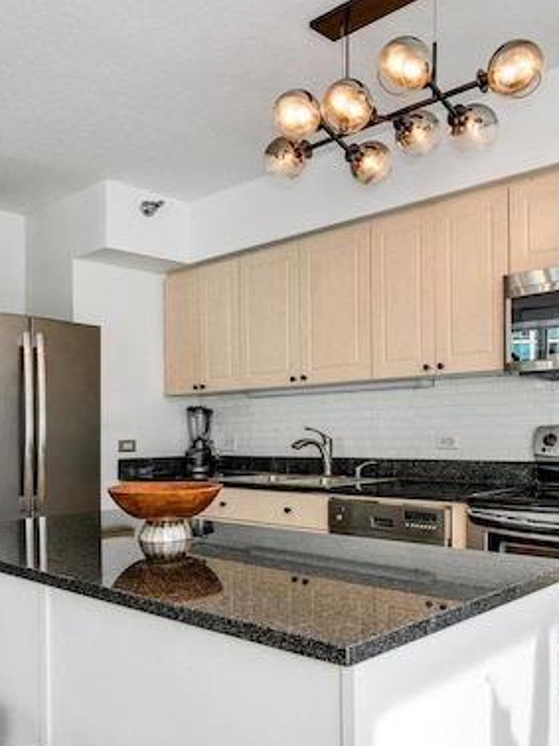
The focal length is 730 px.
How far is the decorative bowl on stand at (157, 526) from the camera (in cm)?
172.2
